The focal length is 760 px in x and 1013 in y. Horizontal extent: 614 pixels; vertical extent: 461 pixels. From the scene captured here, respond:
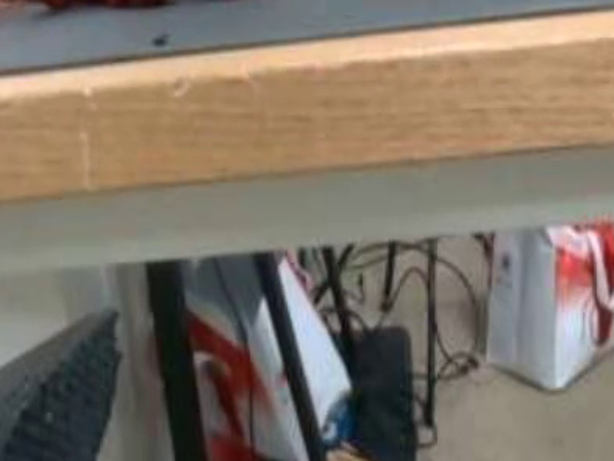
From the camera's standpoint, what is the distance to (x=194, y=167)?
0.686ft

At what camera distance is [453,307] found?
192.2 cm

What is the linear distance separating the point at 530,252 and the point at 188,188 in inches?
55.97

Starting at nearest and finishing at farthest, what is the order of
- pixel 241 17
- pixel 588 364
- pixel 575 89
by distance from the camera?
pixel 575 89 < pixel 241 17 < pixel 588 364

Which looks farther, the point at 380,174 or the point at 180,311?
the point at 180,311

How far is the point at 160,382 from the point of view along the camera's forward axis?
1270 millimetres

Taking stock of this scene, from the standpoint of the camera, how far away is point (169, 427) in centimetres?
121.0

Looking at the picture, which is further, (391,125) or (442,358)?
(442,358)

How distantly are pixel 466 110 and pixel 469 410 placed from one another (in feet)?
4.648

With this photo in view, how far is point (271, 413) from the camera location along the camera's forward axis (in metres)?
1.264

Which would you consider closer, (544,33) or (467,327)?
(544,33)

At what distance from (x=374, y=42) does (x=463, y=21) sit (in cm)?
3.0

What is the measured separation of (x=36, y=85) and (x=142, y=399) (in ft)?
3.397

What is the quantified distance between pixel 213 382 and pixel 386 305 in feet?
2.381

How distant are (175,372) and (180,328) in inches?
2.30

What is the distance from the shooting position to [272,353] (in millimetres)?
1203

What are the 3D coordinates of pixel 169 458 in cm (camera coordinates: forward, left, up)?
(129.8, 23.2, -29.4)

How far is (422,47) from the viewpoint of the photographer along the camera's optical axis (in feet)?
0.651

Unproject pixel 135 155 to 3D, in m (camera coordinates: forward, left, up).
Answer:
(0.210, 0.046, 0.015)

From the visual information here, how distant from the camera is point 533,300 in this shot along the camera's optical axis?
157.4cm

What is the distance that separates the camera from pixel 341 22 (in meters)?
0.248

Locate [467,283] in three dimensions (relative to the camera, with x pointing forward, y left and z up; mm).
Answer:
(1996, -432, -108)

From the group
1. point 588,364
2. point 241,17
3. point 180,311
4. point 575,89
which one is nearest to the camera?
point 575,89
